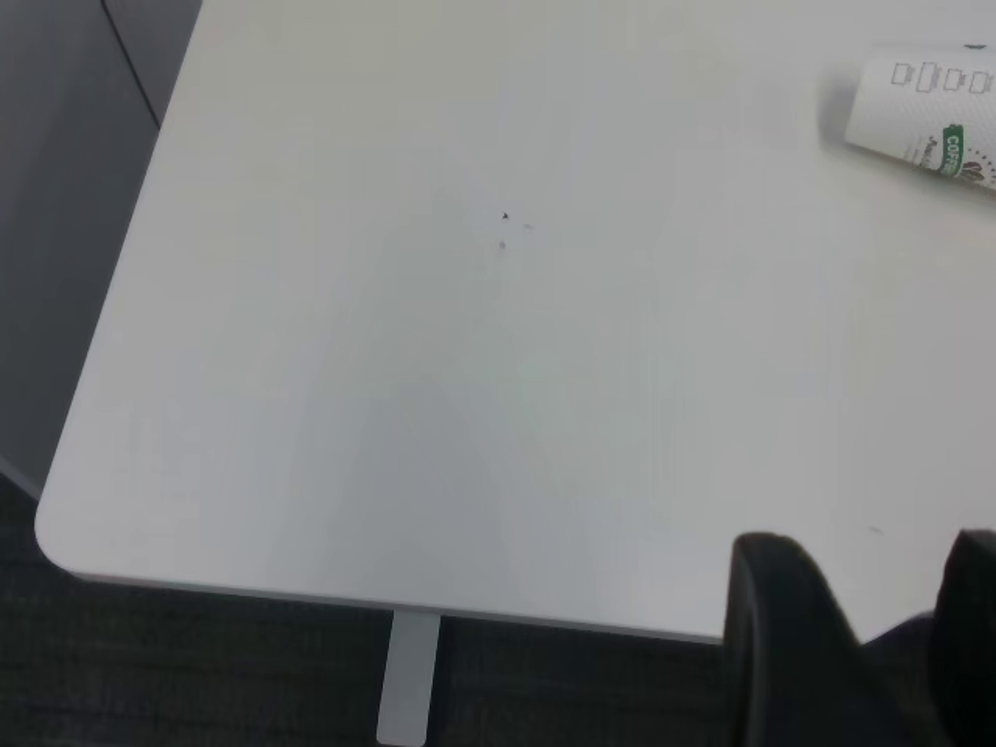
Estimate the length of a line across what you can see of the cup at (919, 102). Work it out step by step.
Real size ≈ 6.6 cm
Edges: (919, 47), (919, 167)
Size in pixels = 167 - 47 = 120 px
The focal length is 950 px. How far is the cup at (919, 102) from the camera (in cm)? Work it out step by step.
Distance from the camera = focal length * real size / size in pixels = 950 * 6.6 / 120 = 52.2 cm
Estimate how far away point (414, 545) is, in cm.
46.5
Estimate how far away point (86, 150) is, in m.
1.016
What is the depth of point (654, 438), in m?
0.494
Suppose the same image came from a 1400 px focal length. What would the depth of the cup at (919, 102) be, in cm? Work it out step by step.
Distance from the camera = focal length * real size / size in pixels = 1400 * 6.6 / 120 = 77.0 cm
